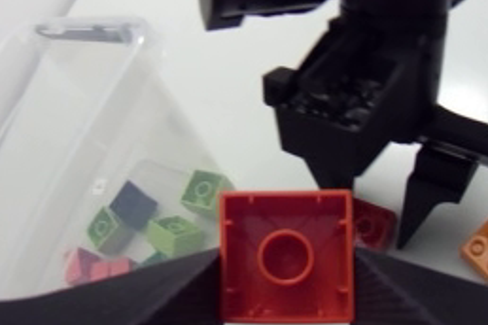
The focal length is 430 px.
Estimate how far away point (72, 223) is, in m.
0.18
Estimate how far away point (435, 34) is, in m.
0.19
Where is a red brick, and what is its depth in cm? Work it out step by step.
Pixel: (286, 256)
Edges: (286, 191), (286, 324)
Span in the image = 324 - 191 = 133 px
Actual span ~ 3.2 cm
Distance = focal length * actual span / span in the image = 430 * 3.2 / 133 = 10.3 cm
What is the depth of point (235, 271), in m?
0.10
